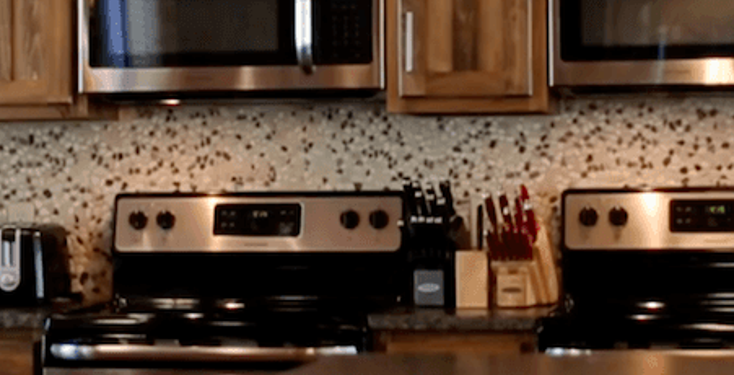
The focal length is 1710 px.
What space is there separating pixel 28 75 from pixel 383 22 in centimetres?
87

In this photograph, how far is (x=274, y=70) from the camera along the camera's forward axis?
3.99m

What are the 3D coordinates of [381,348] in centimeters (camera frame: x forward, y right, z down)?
(376, 3, 35)

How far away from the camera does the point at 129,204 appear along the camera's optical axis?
4.31m

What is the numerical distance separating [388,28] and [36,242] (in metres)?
1.01

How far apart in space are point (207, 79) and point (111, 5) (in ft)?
0.96

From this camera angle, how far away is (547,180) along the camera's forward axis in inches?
168

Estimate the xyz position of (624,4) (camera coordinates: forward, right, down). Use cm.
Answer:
(390, 59, -42)

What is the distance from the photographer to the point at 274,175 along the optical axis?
14.2ft

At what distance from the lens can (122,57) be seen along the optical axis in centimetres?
405

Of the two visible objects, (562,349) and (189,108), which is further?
(189,108)

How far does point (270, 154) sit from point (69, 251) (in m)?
0.59

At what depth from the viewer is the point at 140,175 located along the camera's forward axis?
4.41 meters

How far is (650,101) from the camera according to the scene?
423cm

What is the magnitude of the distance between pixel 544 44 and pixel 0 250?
4.60 ft

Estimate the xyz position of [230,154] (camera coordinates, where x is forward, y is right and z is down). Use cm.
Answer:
(437, -35, -9)

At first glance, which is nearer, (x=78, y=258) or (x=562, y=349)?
(x=562, y=349)

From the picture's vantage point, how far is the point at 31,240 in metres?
4.17

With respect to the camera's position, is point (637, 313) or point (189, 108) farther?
point (189, 108)

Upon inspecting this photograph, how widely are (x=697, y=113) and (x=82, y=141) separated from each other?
157 cm

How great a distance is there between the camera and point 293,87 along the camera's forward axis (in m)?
3.97
